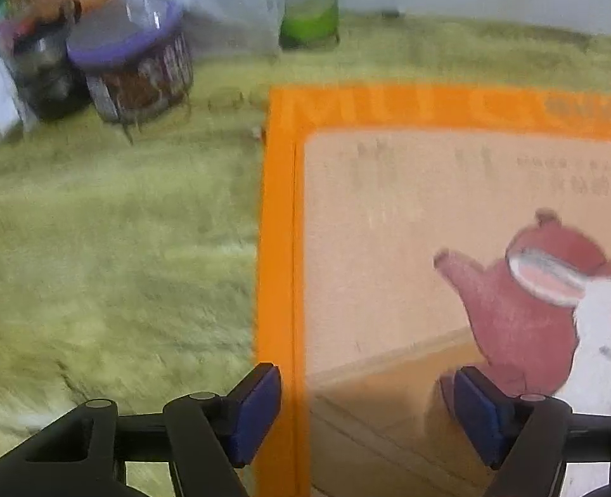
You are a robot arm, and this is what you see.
Along the optical axis, what's the offset from the spot at 238,231 to the spot at 304,52?
Answer:
115 mm
Which is farther from the spot the photo was taken from, the green wood-grain table @ 48,258 or the spot at 572,432?
Answer:
the green wood-grain table @ 48,258
whats closer to the camera the spot at 277,440 or the spot at 501,213
Answer:
the spot at 277,440
Guess how far the spot at 387,480 is from the lens.
Answer:
160 mm
Along the viewing direction, how far away is the spot at 283,466?
Answer:
166 mm
